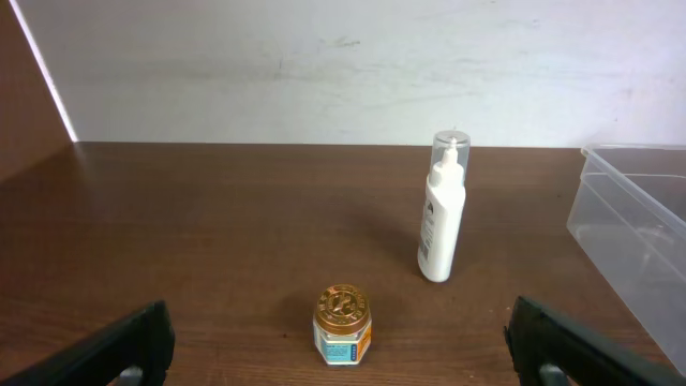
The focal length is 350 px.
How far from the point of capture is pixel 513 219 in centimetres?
43.4

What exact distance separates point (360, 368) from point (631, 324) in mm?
239

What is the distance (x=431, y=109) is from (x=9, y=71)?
27.21 inches

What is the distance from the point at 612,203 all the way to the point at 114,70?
0.748m

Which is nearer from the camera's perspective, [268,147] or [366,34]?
[366,34]

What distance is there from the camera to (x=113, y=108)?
637 mm

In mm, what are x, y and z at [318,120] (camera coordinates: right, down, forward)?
(-49, -131, 620)

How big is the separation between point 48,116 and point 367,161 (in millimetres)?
579

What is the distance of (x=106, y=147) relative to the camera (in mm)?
642

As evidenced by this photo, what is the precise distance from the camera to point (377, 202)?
18.53 inches

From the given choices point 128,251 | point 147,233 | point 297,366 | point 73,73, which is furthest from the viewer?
point 73,73

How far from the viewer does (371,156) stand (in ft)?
1.960

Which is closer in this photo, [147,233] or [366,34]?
[147,233]

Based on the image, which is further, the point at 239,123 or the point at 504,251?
the point at 239,123

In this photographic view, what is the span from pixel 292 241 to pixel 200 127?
14.37 inches

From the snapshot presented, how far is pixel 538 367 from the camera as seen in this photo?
81mm

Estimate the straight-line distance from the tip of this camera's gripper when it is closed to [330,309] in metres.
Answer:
0.169

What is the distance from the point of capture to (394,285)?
34.0cm

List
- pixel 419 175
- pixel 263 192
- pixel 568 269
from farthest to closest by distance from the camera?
pixel 419 175 → pixel 263 192 → pixel 568 269

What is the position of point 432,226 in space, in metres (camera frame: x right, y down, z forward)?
(0.077, 0.029, 0.312)

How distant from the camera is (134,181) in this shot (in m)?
0.526

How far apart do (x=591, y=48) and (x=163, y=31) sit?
678 millimetres

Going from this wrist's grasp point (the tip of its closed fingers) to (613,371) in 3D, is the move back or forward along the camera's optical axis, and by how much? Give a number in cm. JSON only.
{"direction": "back", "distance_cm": 3.4}

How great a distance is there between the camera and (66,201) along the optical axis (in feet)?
1.584

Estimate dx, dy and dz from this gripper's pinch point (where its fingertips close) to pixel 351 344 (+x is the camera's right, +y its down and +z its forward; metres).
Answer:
(0.004, 0.076, 0.157)

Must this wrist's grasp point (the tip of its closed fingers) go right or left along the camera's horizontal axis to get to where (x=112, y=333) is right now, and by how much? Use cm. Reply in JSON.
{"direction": "left", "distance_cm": 4.8}

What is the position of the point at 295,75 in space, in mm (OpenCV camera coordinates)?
(-85, -199, 583)
